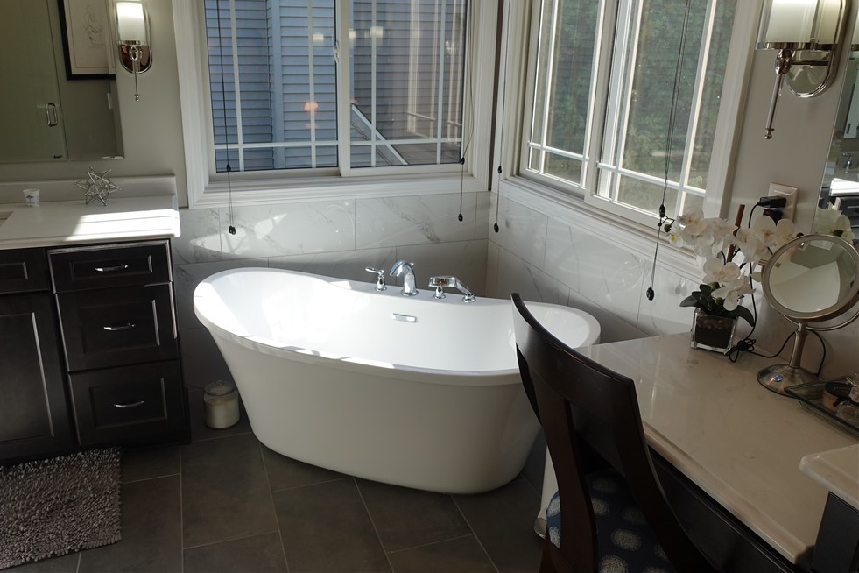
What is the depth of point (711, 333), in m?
1.622
